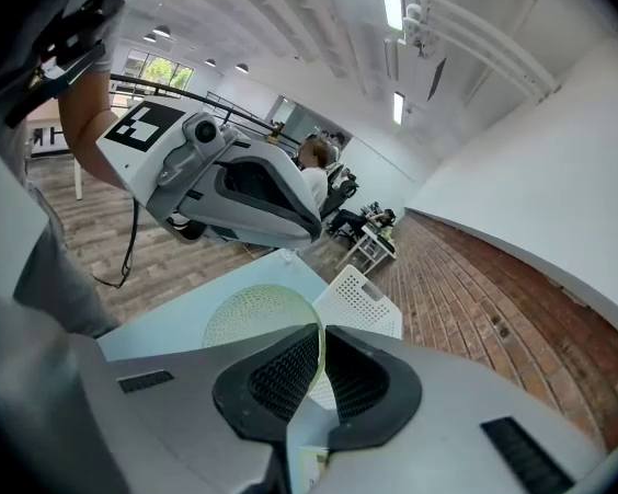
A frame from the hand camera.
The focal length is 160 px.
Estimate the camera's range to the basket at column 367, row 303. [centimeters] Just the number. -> 54.5
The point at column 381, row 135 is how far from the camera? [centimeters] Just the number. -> 345.1
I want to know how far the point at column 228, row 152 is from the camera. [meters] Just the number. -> 0.127
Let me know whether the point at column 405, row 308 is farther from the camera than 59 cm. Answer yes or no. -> Yes.
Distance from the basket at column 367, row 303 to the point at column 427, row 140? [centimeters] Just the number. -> 431.5
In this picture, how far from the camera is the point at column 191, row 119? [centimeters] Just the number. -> 9.7
